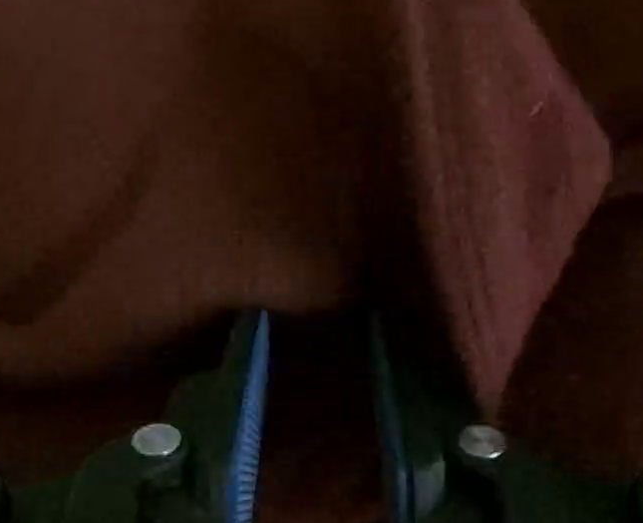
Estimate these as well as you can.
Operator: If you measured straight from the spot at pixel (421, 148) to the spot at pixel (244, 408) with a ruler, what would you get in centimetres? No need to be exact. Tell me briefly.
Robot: 5 cm or so.
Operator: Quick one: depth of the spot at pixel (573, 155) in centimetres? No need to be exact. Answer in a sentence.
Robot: Its depth is about 10 cm.
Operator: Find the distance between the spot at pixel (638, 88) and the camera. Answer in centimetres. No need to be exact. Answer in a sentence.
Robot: I'd estimate 10 cm.
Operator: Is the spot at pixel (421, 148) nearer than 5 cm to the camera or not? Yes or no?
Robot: No.
